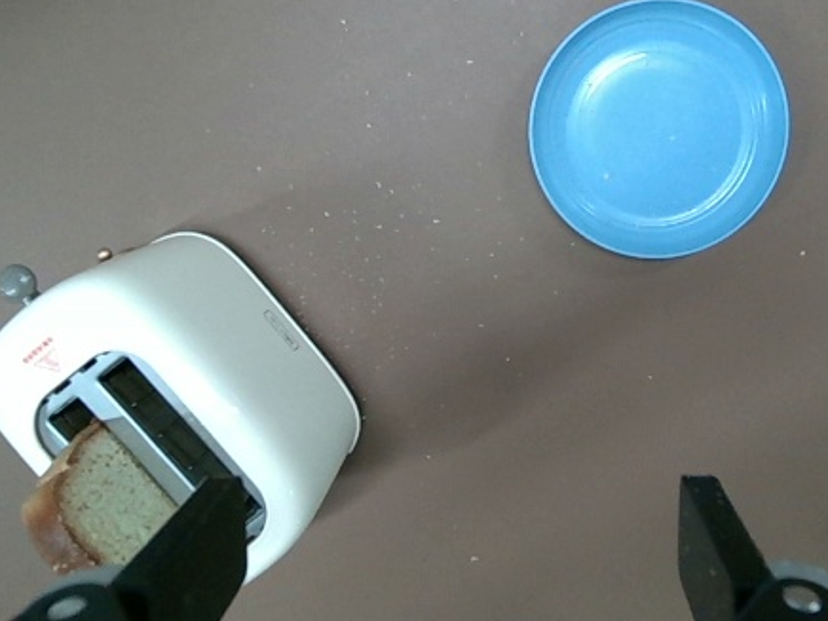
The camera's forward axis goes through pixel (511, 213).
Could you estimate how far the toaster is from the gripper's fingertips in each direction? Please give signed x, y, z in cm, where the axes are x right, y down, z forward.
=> -20.0, 1.6, 28.1
